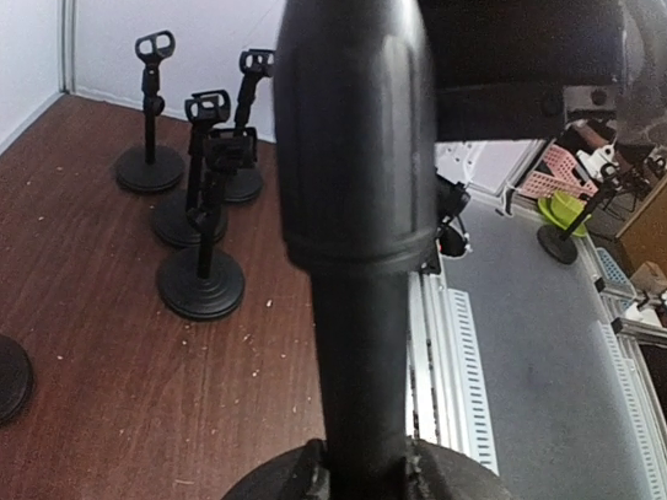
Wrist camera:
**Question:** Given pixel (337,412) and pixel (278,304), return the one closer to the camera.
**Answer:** pixel (337,412)

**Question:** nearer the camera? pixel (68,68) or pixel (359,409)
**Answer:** pixel (359,409)

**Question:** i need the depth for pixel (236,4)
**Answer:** roughly 63.7 cm

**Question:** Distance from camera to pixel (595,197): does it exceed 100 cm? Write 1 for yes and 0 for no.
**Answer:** 0

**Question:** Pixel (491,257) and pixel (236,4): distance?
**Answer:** roughly 66.4 cm

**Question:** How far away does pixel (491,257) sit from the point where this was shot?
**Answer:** roughly 74.1 cm

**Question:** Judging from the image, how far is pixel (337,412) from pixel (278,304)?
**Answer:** roughly 47.1 cm

